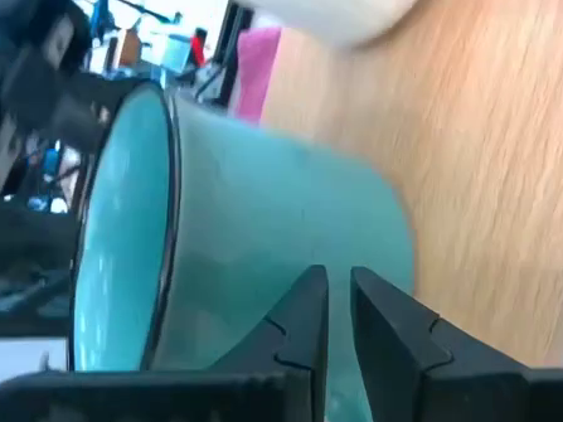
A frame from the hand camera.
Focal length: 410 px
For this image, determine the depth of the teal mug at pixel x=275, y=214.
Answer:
116 millimeters.
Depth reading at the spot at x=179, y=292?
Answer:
96 millimeters.
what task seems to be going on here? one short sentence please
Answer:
the gripper seems to be reaching for or grabbing a teal cup.
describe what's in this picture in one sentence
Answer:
a black gripper is right up against a teal cup with a dark rim on a light wood surface, with part of a white object and something pink nearby and a cluttered, blurry background.
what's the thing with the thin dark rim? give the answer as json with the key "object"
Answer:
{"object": "teal cup or mug"}
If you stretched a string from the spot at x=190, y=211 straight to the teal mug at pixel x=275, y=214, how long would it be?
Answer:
26 millimeters.
